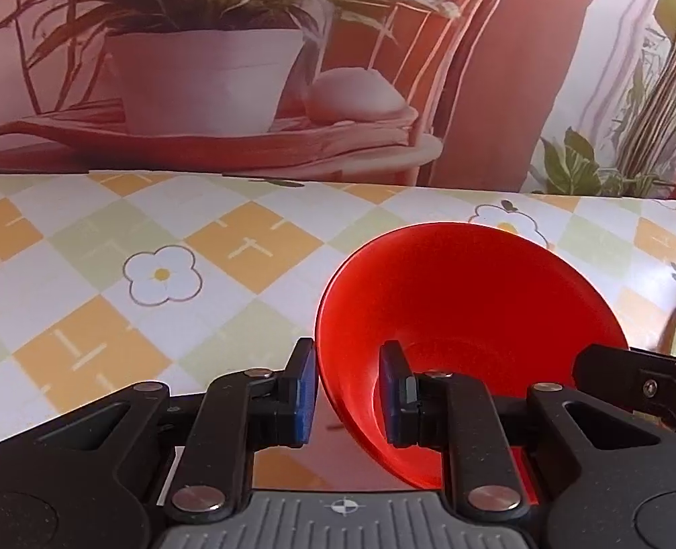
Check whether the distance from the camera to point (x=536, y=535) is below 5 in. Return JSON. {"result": true}
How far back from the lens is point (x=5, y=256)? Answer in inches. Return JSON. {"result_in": 9.2}
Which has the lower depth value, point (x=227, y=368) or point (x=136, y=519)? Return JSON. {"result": "point (x=136, y=519)"}
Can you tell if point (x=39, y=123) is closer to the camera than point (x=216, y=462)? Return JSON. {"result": false}
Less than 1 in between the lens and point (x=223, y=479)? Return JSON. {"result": false}
